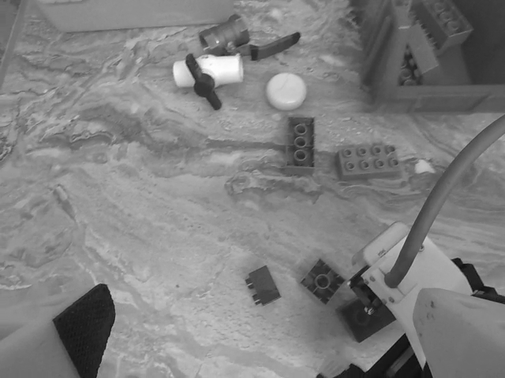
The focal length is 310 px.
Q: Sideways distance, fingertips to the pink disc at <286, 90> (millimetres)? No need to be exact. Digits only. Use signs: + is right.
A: +30
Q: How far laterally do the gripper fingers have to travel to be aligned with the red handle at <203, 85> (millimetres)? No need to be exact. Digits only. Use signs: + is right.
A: -63
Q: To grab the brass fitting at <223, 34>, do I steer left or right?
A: left
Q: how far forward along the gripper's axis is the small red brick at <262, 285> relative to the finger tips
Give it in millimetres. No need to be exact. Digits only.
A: 147
